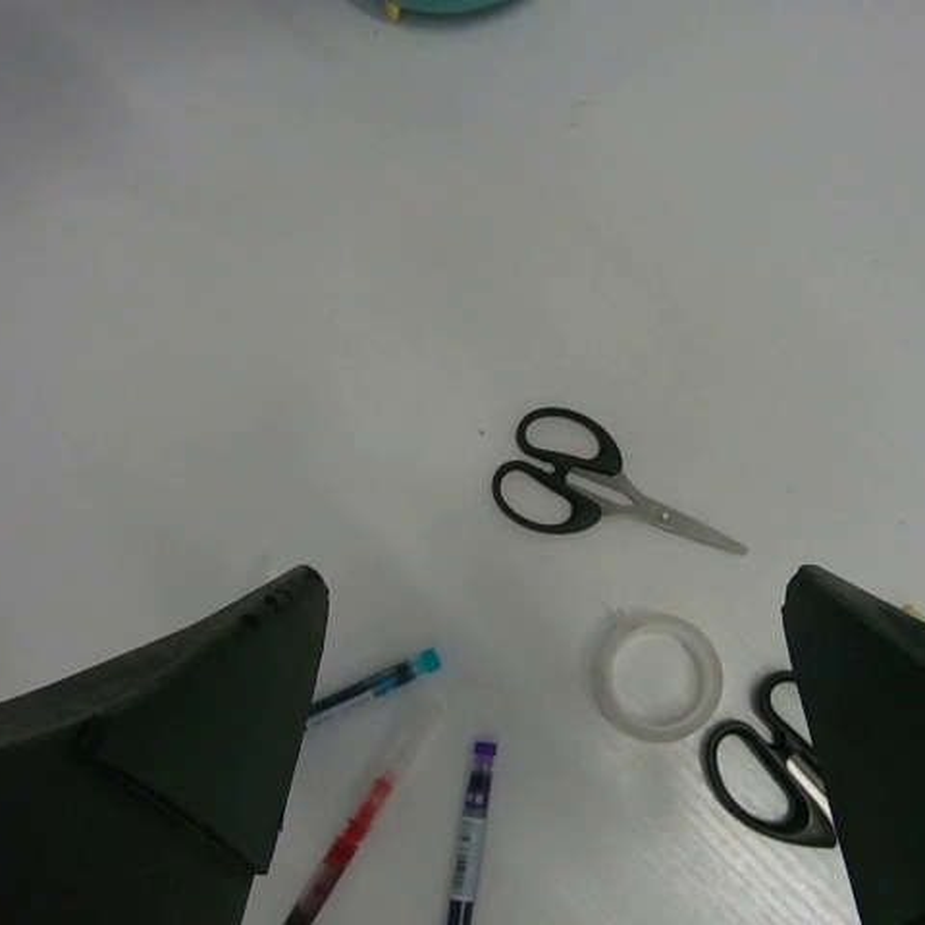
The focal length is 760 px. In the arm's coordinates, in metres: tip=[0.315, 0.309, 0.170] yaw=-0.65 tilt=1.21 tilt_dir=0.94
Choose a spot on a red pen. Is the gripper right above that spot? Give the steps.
Red pen: pixel (407, 746)
Where the gripper would land: (572, 679)
Gap right in the image ~ -0.068 m
Gap up in the image ~ -0.026 m
Image right, in the arm's axes = (cos(yaw), sin(yaw)) = (cos(-0.65), sin(-0.65)) = (0.796, -0.605)
Image up, in the arm's axes = (-sin(yaw), cos(yaw)) = (0.605, 0.796)
Move = gap right * image right + gap up * image up = -0.068 * (0.796, -0.605) + (-0.026) * (0.605, 0.796) = (-0.070, 0.020) m
New position = tip + move = (0.315, 0.309) + (-0.070, 0.020) = (0.245, 0.329) m
Length of the move = sqrt((-0.070)**2 + 0.020**2) = 0.073 m
Lined up (within 0.02 m)? 0.073 >= 0.02, so no
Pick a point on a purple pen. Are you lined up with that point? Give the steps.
Purple pen: pixel (471, 839)
Where the gripper would land: (572, 679)
Gap right in the image ~ -0.039 m
Gap up in the image ~ -0.061 m
Image right, in the arm's axes = (cos(yaw), sin(yaw)) = (cos(-0.65), sin(-0.65)) = (0.796, -0.605)
Image up, in the arm's axes = (-sin(yaw), cos(yaw)) = (0.605, 0.796)
Move = gap right * image right + gap up * image up = -0.039 * (0.796, -0.605) + (-0.061) * (0.605, 0.796) = (-0.068, -0.025) m
New position = tip + move = (0.315, 0.309) + (-0.068, -0.025) = (0.247, 0.284) m
Length of the move = sqrt((-0.068)**2 + (-0.025)**2) = 0.072 m
Lined up (within 0.02 m)? 0.072 >= 0.02, so no
